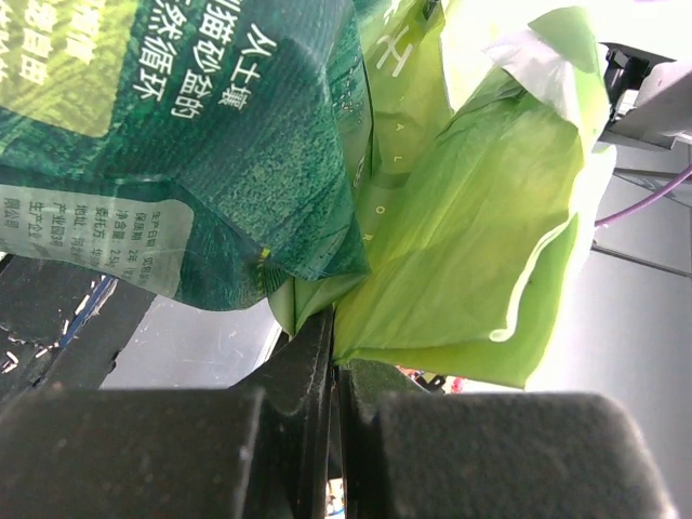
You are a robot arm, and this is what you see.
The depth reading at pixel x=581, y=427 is 1.2 inches.
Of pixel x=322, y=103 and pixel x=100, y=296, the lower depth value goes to pixel x=322, y=103.
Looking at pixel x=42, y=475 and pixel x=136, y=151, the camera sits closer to pixel x=42, y=475.
